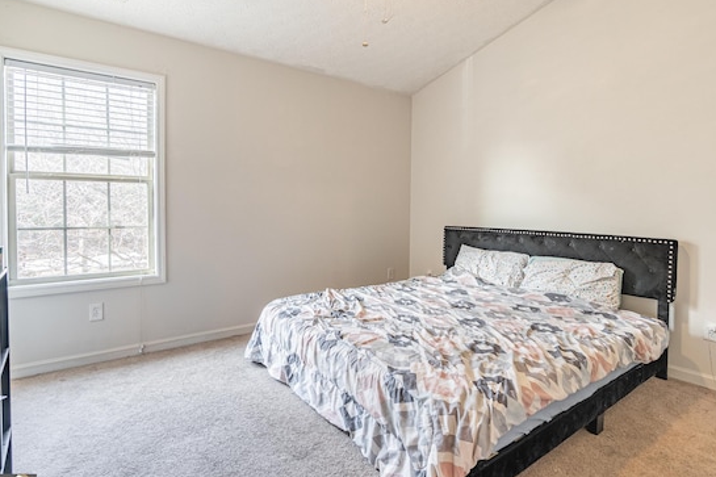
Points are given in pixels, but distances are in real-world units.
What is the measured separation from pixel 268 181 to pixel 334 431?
93.9 inches

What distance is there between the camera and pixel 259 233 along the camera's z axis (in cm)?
373

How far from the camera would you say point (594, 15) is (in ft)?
9.90

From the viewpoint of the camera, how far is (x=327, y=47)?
3512 mm

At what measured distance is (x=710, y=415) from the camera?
89.2 inches

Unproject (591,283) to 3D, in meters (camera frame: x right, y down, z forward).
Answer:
(1.80, 0.34, 2.87)

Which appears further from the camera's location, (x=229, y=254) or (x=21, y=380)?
(x=229, y=254)

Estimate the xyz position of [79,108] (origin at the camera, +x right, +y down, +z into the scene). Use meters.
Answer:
(-2.12, -1.00, 2.94)

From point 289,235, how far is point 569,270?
8.48 feet

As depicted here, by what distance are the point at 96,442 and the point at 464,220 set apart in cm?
354

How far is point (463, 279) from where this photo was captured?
11.6 ft

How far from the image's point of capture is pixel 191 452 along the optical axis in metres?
1.99

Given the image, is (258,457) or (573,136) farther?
(573,136)

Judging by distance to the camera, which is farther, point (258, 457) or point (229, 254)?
point (229, 254)

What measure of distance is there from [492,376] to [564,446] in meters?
0.77

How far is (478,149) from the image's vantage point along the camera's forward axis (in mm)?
4002

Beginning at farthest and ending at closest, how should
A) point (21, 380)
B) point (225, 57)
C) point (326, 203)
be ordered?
point (326, 203)
point (225, 57)
point (21, 380)

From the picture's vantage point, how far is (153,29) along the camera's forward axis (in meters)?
3.05

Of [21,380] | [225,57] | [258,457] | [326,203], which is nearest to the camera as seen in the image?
[258,457]

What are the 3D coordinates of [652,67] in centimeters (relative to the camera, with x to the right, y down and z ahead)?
(224, -130, 274)

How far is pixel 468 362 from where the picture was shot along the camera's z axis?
182 cm

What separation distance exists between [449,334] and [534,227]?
193 cm

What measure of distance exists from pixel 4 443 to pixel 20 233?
1.68 metres
